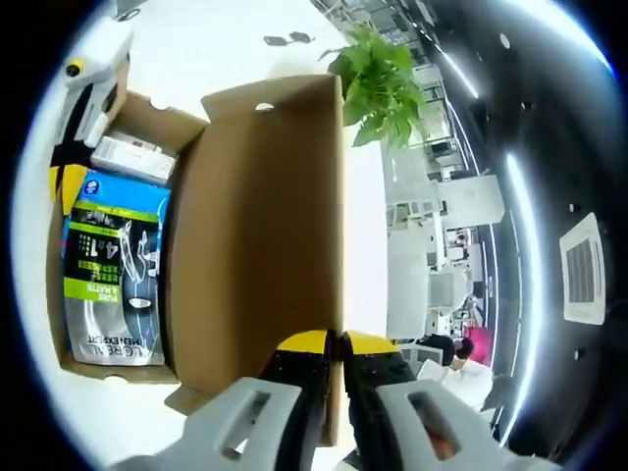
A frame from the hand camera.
What's the distance from my viewpoint to the green potted plant at column 379, row 83?
Options: 17.9 centimetres | 8.9 centimetres | 36.3 centimetres | 4.4 centimetres
36.3 centimetres
Compared with point column 413, row 175, is point column 476, row 273 farther from the camera?
Options: Yes | No
Yes
Along the viewing direction, how far away is point column 370, row 282?
Options: 69.0 centimetres | 143.8 centimetres
69.0 centimetres
camera to point column 431, row 206 distance pls
Options: 262.7 centimetres | 497.0 centimetres | 940.0 centimetres
262.7 centimetres
